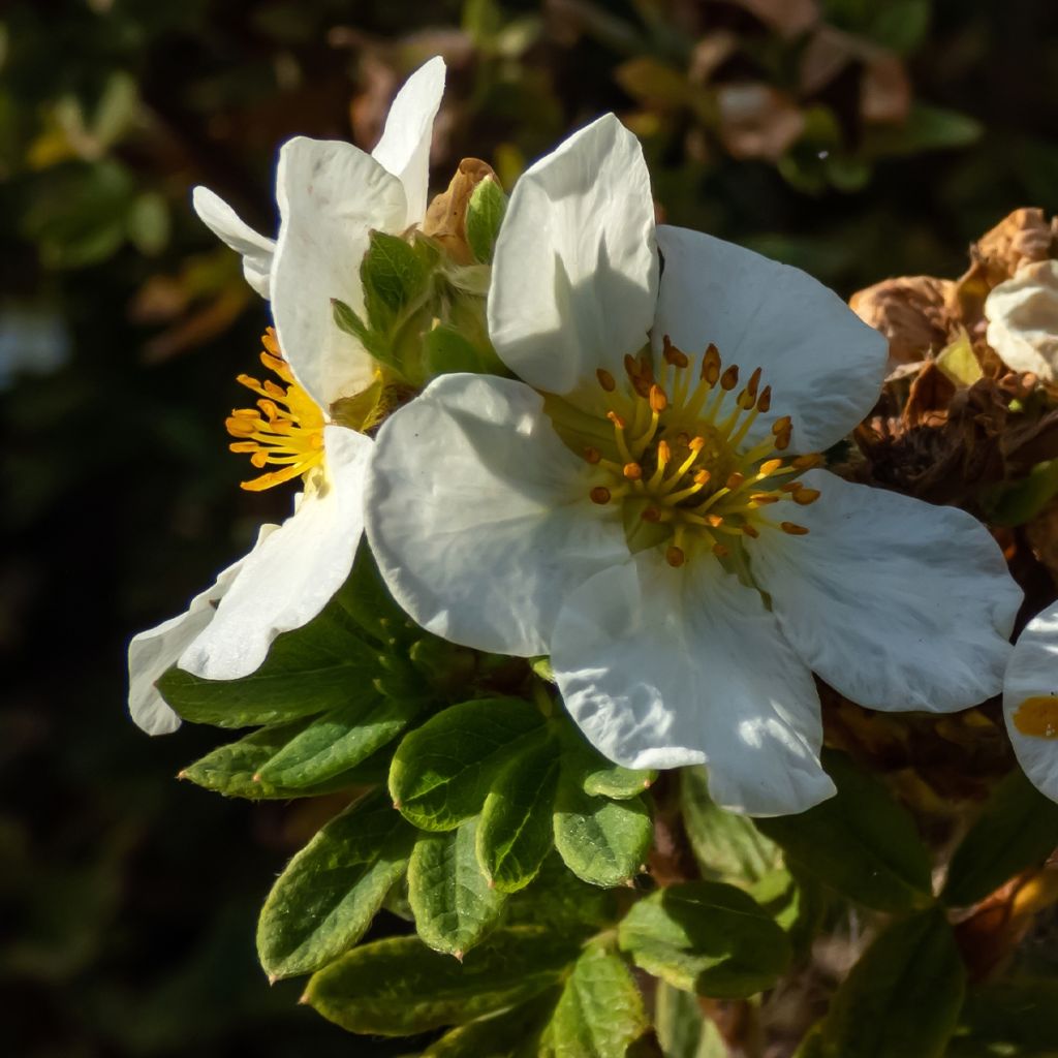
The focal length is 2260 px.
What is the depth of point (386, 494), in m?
0.10
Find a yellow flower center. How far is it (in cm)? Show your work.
Location: (693, 457)
Edge pixels: (600, 370), (799, 535)
Size in pixels = √((799 - 600)² + (535 - 370)²) = 259 px
True size ≈ 1.3 cm
Distance = focal length · true size / size in pixels = 2260 · 1.3 / 259 = 11.3 cm
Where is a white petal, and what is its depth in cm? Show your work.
Location: (577, 260)
Edge pixels: (547, 390), (609, 115)
Size in pixels = √((609 - 547)² + (390 - 115)²) = 282 px
True size ≈ 1.3 cm
Distance = focal length · true size / size in pixels = 2260 · 1.3 / 282 = 10.4 cm
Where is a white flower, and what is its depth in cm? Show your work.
Location: (678, 496)
Edge pixels: (493, 274), (879, 708)
Size in pixels = √((879 - 493)² + (708 - 274)²) = 581 px
True size ≈ 2.8 cm
Distance = focal length · true size / size in pixels = 2260 · 2.8 / 581 = 10.9 cm
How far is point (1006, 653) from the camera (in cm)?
10.6
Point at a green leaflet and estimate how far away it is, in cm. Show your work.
Location: (436, 982)
Edge pixels: (307, 1001), (576, 957)
Size in pixels = √((576 - 307)² + (1001 - 957)²) = 273 px
True size ≈ 1.4 cm
Distance = focal length · true size / size in pixels = 2260 · 1.4 / 273 = 11.6 cm
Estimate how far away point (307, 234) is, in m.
0.10
